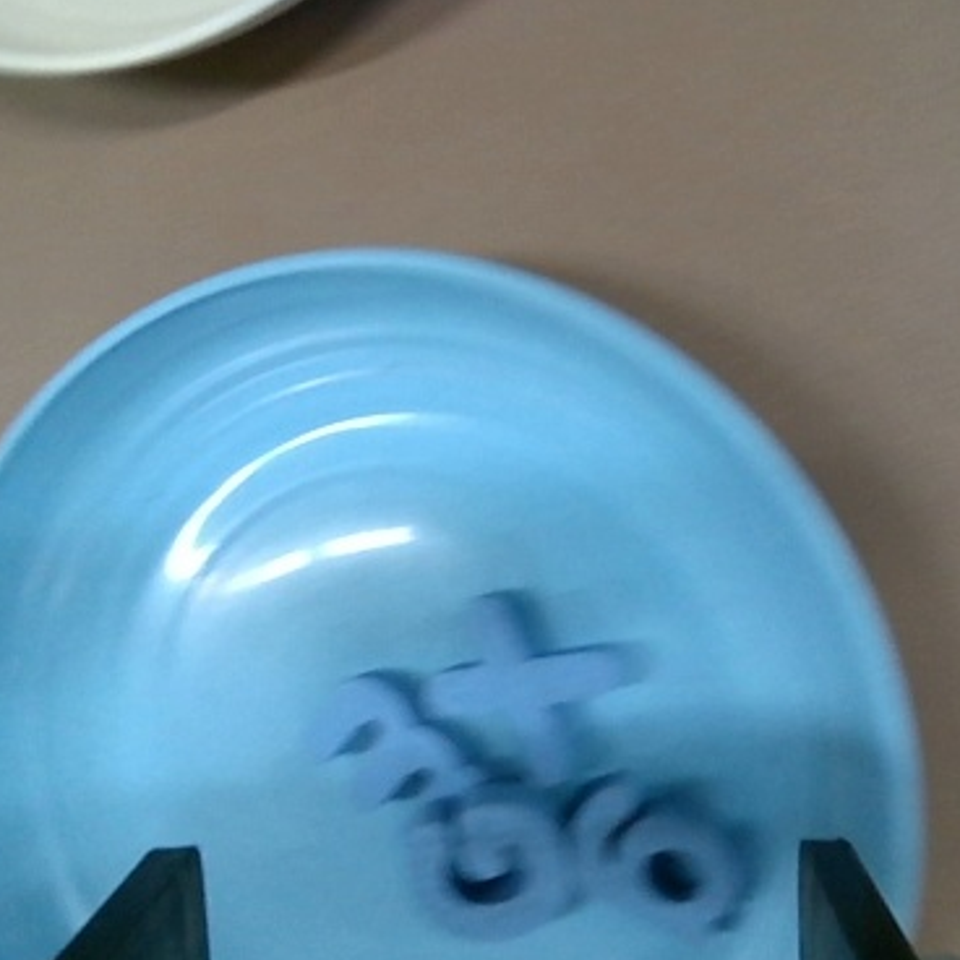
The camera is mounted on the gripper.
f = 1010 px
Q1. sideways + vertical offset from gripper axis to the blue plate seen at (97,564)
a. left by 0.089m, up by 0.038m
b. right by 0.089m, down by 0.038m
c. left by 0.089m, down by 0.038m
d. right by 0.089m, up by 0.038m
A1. a

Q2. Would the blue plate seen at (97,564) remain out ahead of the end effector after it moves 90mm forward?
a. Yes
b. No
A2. b

